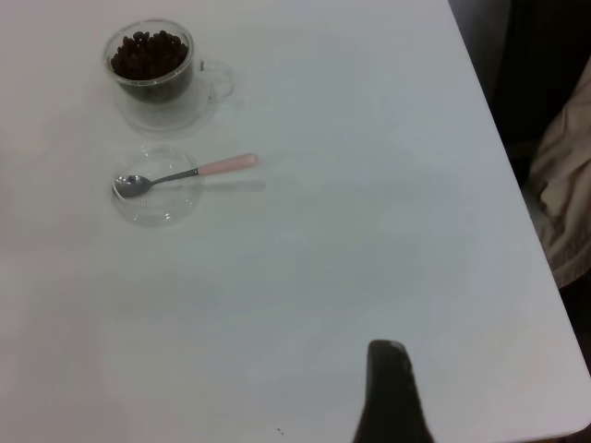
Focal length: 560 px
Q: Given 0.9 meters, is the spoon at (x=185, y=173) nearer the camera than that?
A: yes
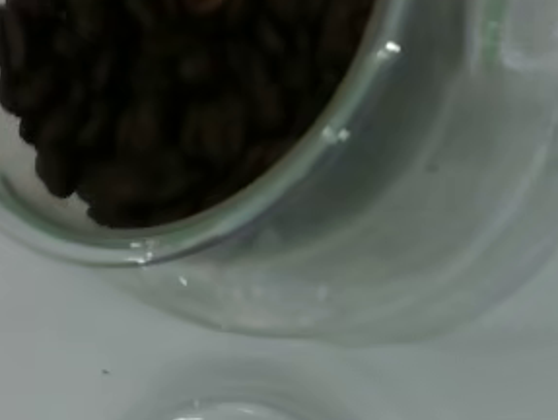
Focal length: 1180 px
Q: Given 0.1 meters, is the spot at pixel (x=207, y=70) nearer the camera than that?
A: no
